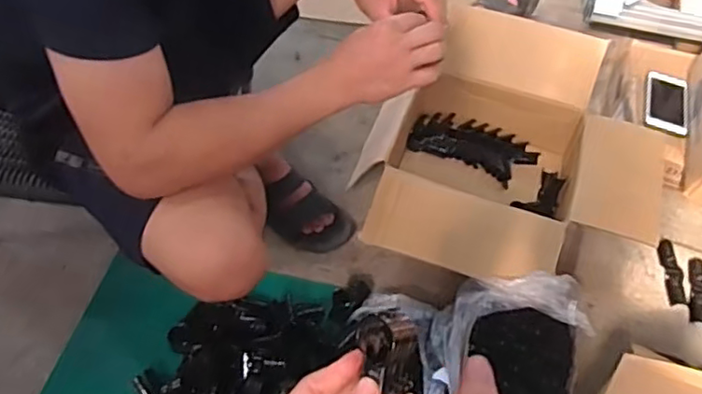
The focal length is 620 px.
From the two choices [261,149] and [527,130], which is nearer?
[261,149]

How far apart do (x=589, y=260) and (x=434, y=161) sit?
33.5cm

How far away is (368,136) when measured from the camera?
1.243m

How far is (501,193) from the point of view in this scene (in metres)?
1.190

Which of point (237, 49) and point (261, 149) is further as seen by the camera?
point (237, 49)

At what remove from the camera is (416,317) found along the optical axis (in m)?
0.980

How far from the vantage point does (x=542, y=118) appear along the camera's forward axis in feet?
3.939

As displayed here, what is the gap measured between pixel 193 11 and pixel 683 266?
0.923m

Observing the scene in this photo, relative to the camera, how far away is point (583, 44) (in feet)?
3.724

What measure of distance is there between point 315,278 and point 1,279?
0.502 m

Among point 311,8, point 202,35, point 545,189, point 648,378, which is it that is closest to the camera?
point 648,378

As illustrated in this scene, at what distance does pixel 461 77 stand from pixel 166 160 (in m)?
0.742

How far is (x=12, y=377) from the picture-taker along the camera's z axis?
2.997 feet

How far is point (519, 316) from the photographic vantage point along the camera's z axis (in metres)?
0.989

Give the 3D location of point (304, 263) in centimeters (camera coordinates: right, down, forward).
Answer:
(-8.0, 11.5, 108.8)

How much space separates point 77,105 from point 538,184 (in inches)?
32.81

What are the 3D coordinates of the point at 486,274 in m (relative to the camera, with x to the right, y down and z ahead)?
(0.210, 0.120, 0.972)

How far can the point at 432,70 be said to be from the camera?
73.3 cm

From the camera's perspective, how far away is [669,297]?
42.34 inches

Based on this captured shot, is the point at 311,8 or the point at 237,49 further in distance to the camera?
the point at 311,8

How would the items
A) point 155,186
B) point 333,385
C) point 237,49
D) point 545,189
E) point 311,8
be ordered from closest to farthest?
point 333,385 → point 155,186 → point 237,49 → point 545,189 → point 311,8

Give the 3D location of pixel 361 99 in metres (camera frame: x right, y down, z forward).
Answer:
(0.013, -0.117, 0.743)

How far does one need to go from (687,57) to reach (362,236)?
773 mm
